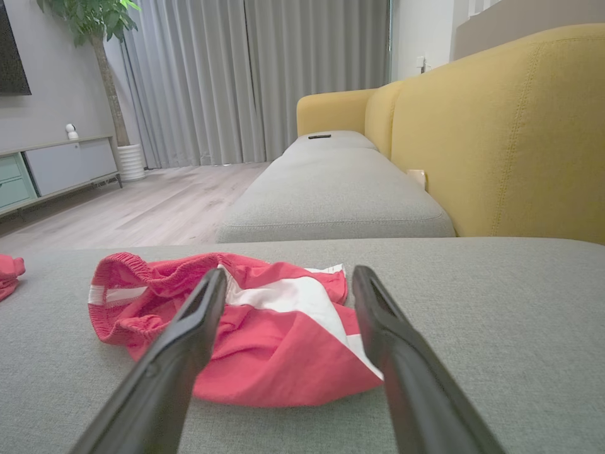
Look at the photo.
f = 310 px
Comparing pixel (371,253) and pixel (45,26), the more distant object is pixel (45,26).
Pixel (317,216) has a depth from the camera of 0.71m.
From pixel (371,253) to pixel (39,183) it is 2.60m.
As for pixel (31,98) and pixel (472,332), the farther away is pixel (31,98).
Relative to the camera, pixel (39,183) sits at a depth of 2.10m.
